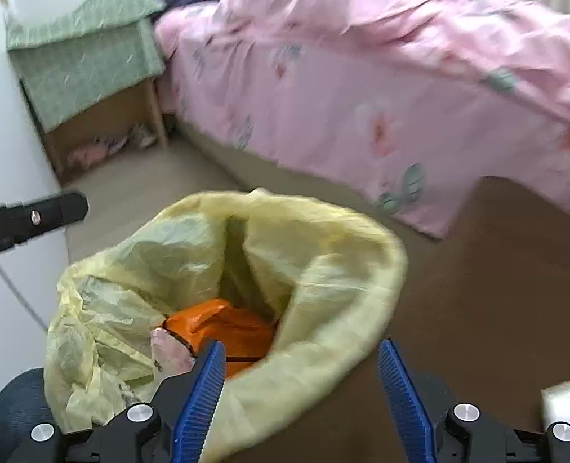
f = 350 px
Operator: I'd like the distance from the camera to the surface at (334, 252).
Robot: around 0.224 m
Operator: How far into the scene is the surface at (464, 423), counting from the camera?
Robot: around 0.064 m
Operator: is the surface at (76, 406) more distant from the lens than the surface at (241, 124)
(Y/N)
Robot: N
Operator: Please give distance of the surface at (76, 406) from the surface at (334, 252).
Robot: around 0.195 m
